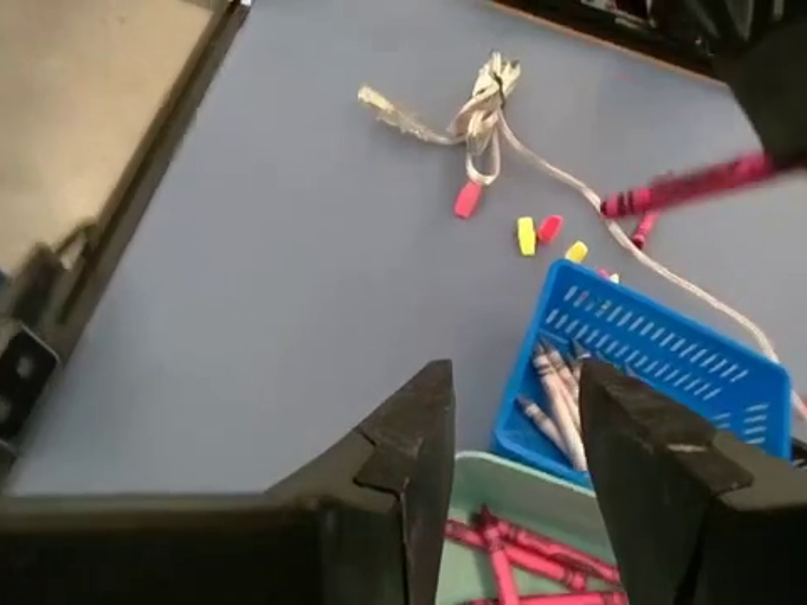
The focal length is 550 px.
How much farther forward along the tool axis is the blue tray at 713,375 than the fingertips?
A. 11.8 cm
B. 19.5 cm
B

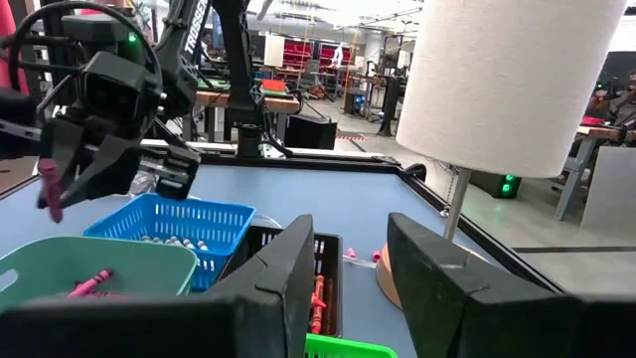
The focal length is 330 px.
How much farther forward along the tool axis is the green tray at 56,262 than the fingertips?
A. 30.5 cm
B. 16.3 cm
B

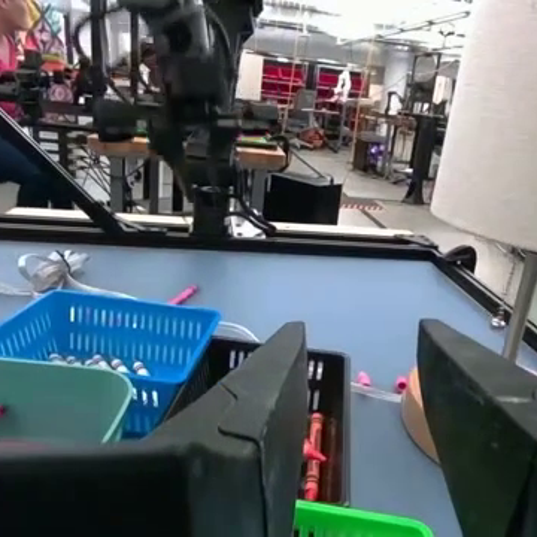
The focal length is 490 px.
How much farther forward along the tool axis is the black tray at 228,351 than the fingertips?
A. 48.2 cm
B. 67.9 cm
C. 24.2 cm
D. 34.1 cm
C

